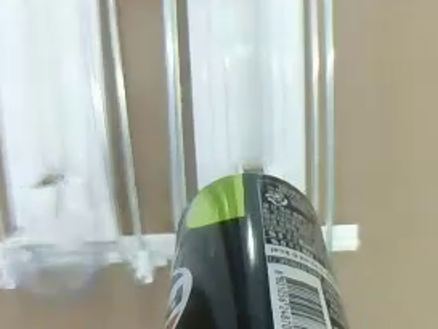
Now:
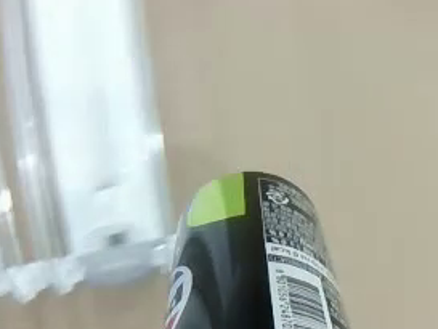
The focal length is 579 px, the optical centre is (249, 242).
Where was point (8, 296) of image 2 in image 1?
[118, 267]
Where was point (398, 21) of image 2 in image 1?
out of view
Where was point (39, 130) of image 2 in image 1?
[181, 88]
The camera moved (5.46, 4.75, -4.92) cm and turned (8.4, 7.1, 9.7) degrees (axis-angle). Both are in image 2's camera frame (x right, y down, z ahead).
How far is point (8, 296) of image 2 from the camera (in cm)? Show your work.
Same point in image 1: (118, 267)
Lens distortion: too large to triangulate
Depth by eye ≈ 39.6 cm
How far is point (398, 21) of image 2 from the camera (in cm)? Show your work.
Same point in image 1: out of view, so can't triangulate
Depth by eye ≈ 42.6 cm
